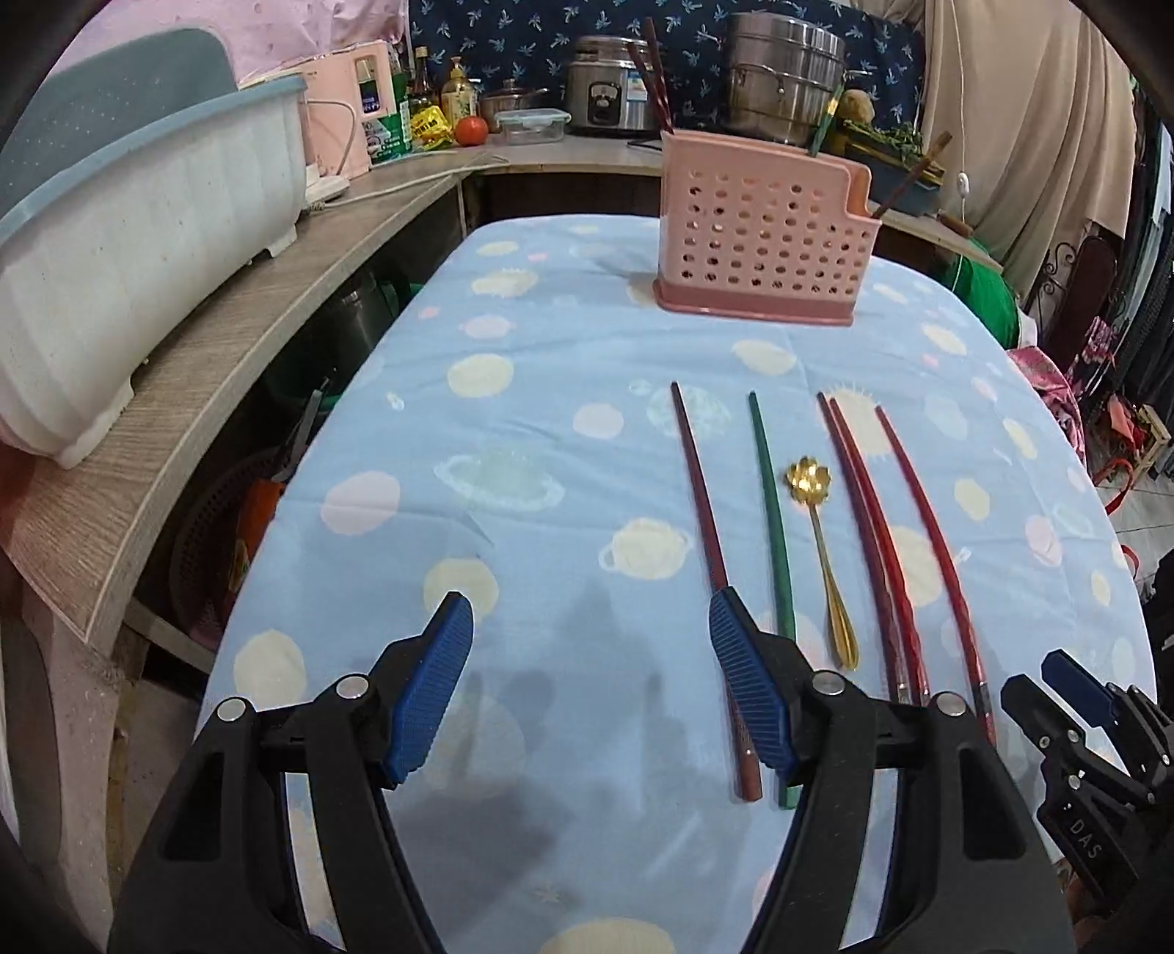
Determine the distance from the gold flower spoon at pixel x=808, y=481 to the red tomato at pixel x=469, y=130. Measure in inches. 38.3 in
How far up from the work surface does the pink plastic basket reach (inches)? 5.5 in
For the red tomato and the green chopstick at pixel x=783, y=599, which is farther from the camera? the red tomato
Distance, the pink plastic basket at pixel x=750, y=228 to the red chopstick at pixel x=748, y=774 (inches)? 13.4 in
